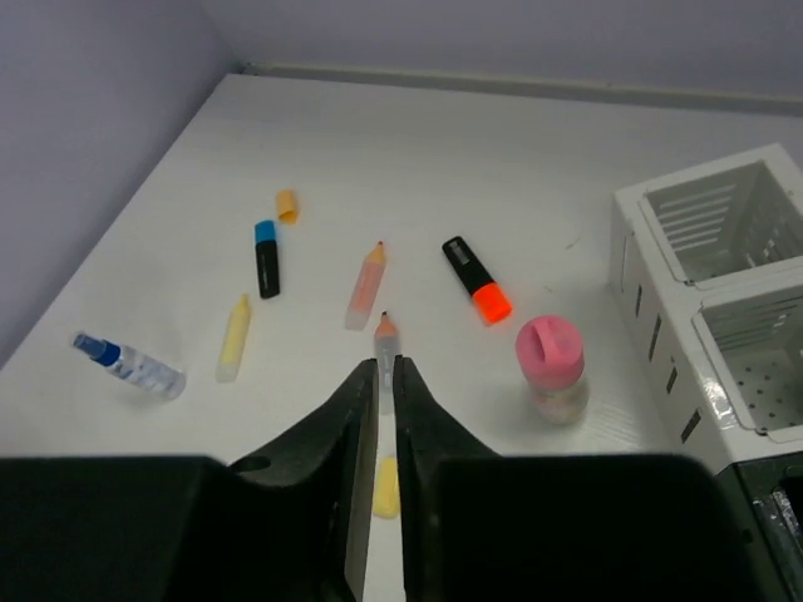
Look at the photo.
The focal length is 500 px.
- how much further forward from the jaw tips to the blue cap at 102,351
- Ignoring sideways offset, the blue cap at 102,351 is ahead of the fingertips along the gripper's pointing direction by 18.3 centimetres.
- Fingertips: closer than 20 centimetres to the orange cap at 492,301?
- No.
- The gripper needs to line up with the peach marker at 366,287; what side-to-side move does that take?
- With respect to the gripper tips, the lateral displacement of the peach marker at 366,287 is 3.2 centimetres to the left.
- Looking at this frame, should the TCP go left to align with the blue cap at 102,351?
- Yes.
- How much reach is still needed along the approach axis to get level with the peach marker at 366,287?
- Measured along the approach axis, the fingertips are short of the peach marker at 366,287 by 26.3 centimetres.
